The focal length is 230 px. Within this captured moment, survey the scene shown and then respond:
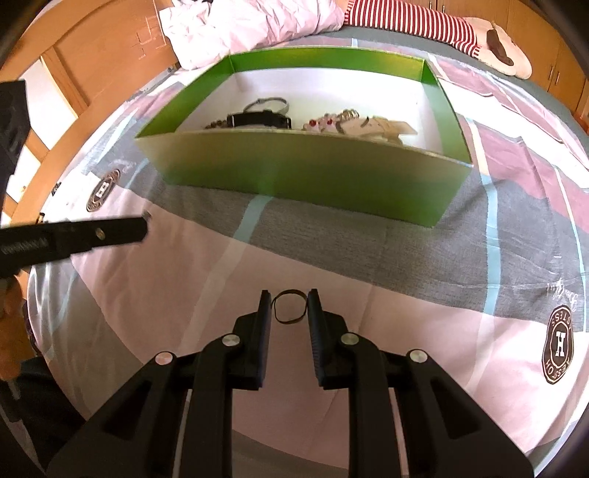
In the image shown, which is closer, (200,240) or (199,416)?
(199,416)

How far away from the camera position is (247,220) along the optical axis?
18.0 centimetres

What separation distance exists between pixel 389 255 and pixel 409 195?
1.74 inches

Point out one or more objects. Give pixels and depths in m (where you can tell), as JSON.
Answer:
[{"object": "striped soft toy", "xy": [423, 20]}, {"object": "crumpled quilt", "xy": [257, 26]}, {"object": "thin dark ring", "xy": [289, 322]}, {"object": "box", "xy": [294, 169], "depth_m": 0.149}]

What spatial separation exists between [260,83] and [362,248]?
28.0 centimetres

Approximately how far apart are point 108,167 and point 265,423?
1.364 ft

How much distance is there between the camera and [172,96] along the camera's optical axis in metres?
0.359

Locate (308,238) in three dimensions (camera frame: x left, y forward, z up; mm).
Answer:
(-13, 165, 1)

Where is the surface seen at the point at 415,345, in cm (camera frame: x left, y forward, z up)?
(-8.0, 11.9, -6.9)

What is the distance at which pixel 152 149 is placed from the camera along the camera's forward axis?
0.168 metres

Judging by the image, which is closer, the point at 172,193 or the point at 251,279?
the point at 251,279

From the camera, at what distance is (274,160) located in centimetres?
14.6

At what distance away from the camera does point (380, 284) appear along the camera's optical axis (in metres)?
0.141

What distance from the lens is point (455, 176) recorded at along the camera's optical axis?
10.3cm

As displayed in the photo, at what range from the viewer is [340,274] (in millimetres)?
149

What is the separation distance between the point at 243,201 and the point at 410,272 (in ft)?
0.473

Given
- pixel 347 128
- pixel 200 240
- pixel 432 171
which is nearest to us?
pixel 432 171

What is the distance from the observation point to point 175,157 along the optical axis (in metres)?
0.172
